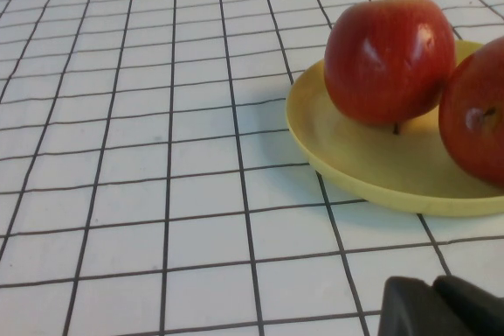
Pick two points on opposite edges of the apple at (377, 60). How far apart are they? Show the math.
Physical size ≈ 7.4 cm
Edge pixels: (324, 62), (455, 58)
Size in pixels = √((455 - 324)² + (62 - 58)²) = 131 px
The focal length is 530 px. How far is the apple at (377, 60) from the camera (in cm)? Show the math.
Depth = focal length × physical size / size in pixels = 530 × 7.4 / 131 = 29.9 cm
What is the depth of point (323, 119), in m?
0.366
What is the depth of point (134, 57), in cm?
47.8
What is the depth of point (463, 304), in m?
0.095
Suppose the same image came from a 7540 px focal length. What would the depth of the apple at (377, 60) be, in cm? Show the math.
Depth = focal length × physical size / size in pixels = 7540 × 7.4 / 131 = 425.9 cm
